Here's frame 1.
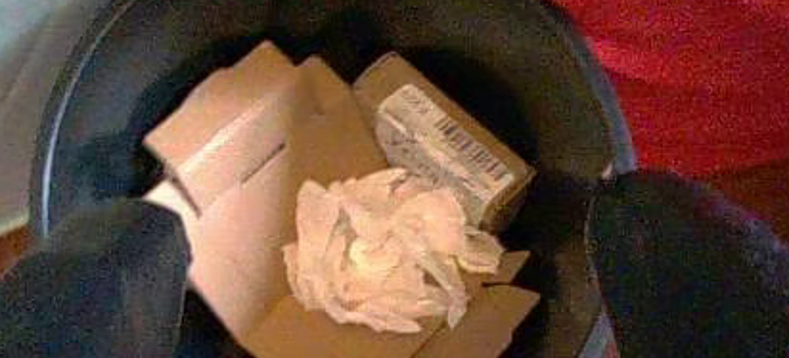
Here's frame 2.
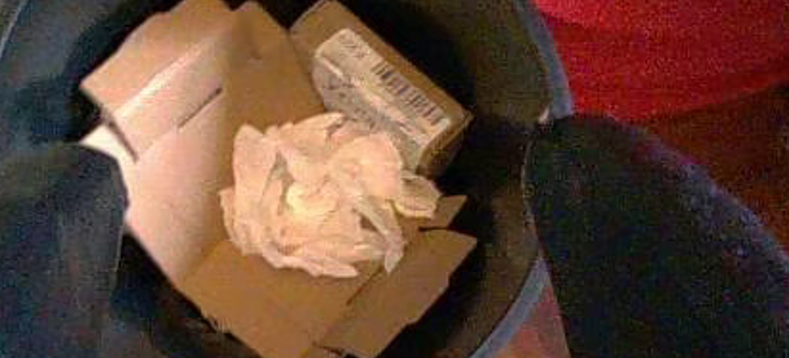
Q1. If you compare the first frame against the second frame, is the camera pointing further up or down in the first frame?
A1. up

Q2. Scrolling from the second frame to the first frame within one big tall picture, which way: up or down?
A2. up

